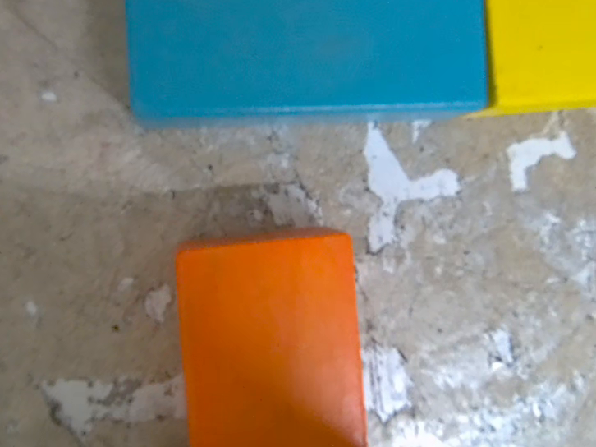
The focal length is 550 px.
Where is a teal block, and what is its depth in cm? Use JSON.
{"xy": [285, 15], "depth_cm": 8.7}
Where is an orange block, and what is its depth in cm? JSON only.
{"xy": [268, 299], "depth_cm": 8.2}
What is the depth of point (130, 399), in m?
0.097
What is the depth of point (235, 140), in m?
0.100
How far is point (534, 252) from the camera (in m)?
0.113
